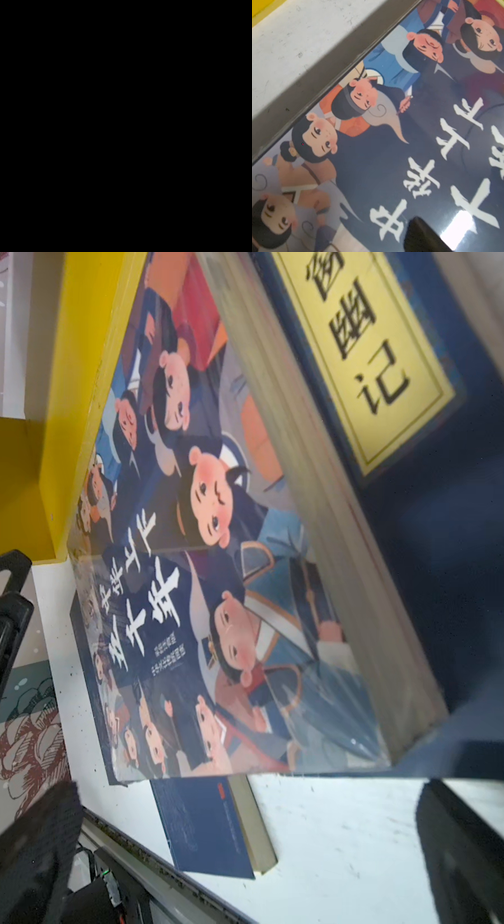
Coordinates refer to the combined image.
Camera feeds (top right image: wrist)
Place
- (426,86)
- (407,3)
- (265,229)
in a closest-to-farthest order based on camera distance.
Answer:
(265,229)
(426,86)
(407,3)

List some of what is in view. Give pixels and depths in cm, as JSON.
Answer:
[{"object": "cover", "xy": [456, 157], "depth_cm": 17.5}]

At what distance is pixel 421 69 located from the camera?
17.9cm

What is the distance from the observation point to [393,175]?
157mm

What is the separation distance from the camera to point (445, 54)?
18.9 cm

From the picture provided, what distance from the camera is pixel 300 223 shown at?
0.432 ft

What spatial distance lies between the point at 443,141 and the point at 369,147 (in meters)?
0.05

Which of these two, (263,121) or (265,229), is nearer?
(265,229)

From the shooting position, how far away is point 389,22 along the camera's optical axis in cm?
22.0

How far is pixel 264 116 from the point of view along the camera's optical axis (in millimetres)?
165

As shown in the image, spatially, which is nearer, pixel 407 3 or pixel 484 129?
pixel 484 129

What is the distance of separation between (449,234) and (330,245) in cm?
6.5

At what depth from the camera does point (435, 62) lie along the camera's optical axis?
0.604 feet

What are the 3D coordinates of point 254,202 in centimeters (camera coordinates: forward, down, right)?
(12.3, 3.6, -6.1)

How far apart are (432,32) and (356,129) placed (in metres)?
0.09

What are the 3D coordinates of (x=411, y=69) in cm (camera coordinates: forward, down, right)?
(17.6, -3.5, 2.0)

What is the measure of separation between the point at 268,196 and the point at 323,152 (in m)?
0.04

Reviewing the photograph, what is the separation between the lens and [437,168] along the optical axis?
0.17m
